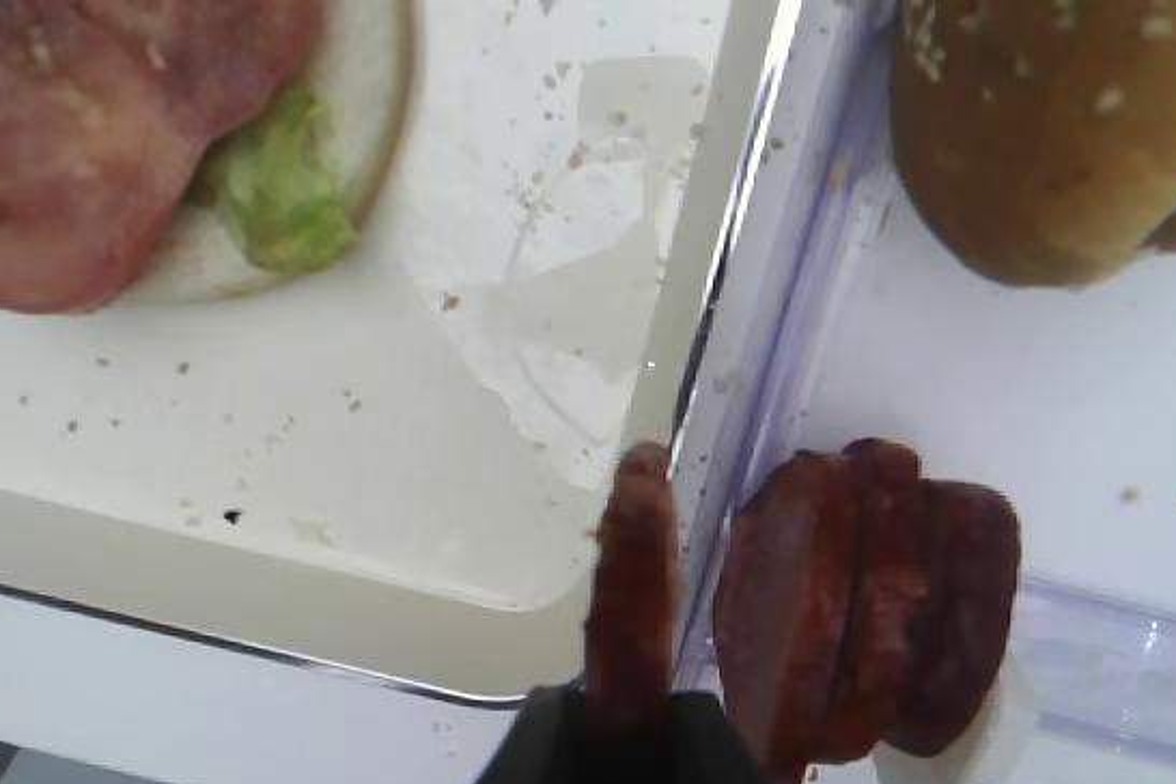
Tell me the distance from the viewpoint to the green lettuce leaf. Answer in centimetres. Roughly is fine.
approximately 19 cm
